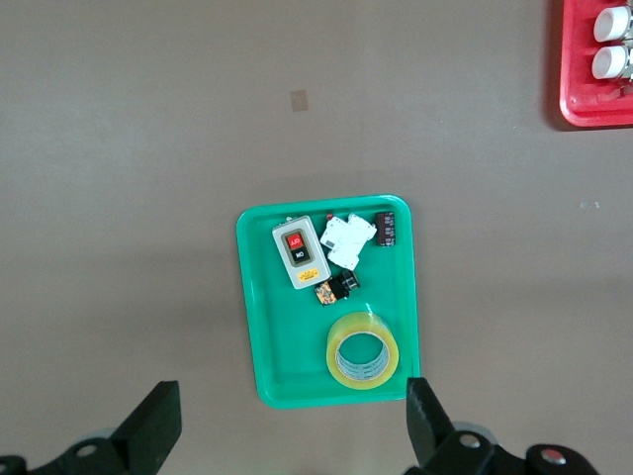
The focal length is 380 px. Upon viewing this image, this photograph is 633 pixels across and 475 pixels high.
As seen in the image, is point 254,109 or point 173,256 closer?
point 254,109

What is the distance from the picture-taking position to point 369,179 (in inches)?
23.24

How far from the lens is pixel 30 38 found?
0.561 metres

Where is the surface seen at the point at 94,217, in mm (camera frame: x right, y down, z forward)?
(-358, -39, 605)

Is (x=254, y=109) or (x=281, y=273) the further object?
(x=281, y=273)

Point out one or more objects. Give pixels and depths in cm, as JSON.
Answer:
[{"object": "tape", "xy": [361, 324], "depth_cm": 58.2}]

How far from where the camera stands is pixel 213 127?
580 millimetres

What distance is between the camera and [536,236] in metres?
0.602

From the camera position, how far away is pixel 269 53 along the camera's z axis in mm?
561

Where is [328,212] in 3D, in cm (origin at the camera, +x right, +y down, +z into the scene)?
(1.4, -4.5, 58.7)

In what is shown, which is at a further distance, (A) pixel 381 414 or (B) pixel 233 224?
(A) pixel 381 414

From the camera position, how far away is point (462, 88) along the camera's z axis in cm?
56.7

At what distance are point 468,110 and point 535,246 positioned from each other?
0.240m

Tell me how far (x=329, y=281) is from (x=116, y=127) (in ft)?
1.322

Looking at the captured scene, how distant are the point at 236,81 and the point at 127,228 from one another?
0.287 m

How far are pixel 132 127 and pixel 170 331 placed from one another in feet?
1.083

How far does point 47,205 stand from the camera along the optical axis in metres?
0.603

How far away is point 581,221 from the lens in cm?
59.7
